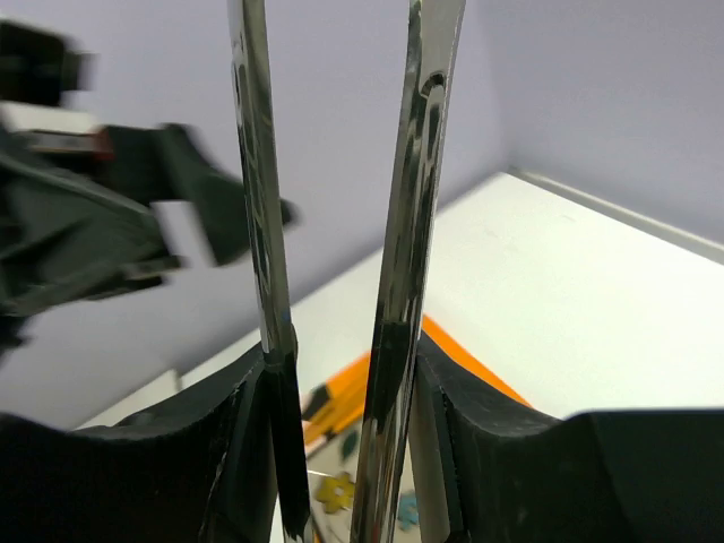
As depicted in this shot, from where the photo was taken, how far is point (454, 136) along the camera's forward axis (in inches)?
31.37

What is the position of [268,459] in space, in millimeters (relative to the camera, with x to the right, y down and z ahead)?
(-21, 41, 100)

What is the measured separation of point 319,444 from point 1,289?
0.426m

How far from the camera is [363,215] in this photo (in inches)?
31.32

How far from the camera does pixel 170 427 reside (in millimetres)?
67

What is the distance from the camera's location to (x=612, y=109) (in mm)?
599

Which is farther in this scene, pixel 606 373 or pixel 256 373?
pixel 606 373

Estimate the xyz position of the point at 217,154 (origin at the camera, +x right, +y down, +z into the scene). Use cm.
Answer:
(-21.3, -17.5, 64.8)

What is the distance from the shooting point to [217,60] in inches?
23.38

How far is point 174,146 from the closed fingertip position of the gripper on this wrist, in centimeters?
20.6

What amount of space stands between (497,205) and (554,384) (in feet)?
1.215

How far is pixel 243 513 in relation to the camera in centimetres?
8.0

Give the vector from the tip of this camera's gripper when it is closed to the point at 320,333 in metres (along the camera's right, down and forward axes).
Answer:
(-0.063, 0.072, 0.554)

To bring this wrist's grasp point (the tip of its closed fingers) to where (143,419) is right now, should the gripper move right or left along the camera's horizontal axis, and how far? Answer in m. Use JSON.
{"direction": "left", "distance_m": 0.032}

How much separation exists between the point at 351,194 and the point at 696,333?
0.519 m

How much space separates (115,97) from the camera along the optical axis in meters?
0.565

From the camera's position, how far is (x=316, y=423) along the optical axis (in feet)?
1.884

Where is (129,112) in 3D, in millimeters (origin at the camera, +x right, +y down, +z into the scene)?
(-307, -212, 579)

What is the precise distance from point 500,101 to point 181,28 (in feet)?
1.745

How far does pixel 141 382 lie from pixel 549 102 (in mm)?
818

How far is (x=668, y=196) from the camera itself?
1.963ft

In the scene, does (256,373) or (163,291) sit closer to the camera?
(256,373)

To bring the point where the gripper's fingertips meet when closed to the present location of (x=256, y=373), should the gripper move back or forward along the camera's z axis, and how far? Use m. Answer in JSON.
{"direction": "back", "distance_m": 0.050}

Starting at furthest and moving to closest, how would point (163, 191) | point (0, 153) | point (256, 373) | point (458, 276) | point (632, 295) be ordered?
1. point (458, 276)
2. point (632, 295)
3. point (163, 191)
4. point (0, 153)
5. point (256, 373)

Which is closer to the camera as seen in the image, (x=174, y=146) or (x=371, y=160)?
(x=174, y=146)

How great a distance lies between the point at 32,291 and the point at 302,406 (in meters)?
0.449

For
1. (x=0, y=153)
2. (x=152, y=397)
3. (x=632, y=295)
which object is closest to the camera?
(x=0, y=153)
